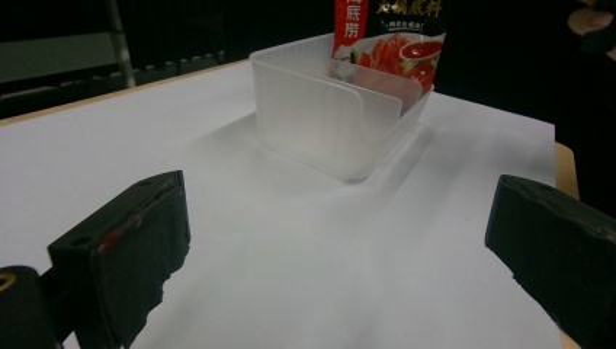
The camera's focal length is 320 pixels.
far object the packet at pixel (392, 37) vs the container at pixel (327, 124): The packet.
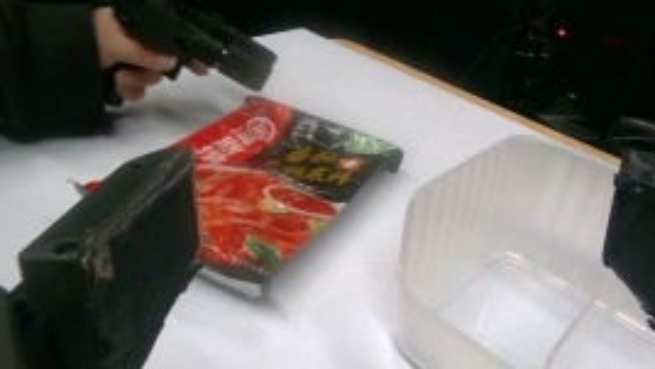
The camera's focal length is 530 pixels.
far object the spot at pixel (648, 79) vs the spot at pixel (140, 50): The spot at pixel (648, 79).
